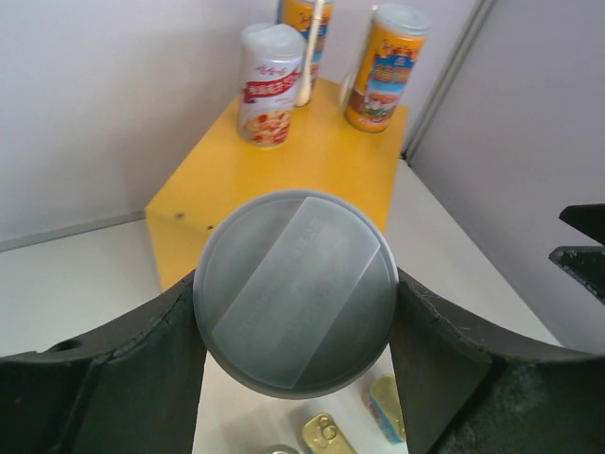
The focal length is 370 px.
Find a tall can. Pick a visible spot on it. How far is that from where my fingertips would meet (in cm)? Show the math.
Where the fingertips would meet: pixel (299, 273), depth ≈ 14.9 cm
Tall can: pixel (400, 27), depth ≈ 40.6 cm
Ahead = object depth - fingertip depth = 40.6 - 14.9 = 25.7 cm
Right of the fingertips ≈ 10.8 cm
Down from the fingertips ≈ -24.1 cm
Straight-line distance = √(ahead² + right² + down²) = √(25.7² + 10.8² + (-24.1)²) = 36.9 cm
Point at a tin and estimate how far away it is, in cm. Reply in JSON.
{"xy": [322, 437], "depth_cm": 54.0}
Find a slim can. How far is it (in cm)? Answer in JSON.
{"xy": [290, 14], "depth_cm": 42.7}
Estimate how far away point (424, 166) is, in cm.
106.8
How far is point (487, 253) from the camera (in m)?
0.93
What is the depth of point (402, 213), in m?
0.93
